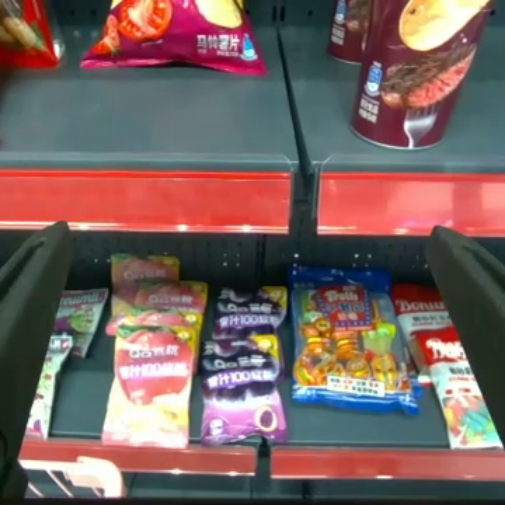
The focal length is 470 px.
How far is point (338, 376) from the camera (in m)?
0.611
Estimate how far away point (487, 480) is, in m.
0.611
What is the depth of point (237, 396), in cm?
61.0
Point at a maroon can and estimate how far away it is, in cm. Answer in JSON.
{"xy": [425, 32], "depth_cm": 27.0}
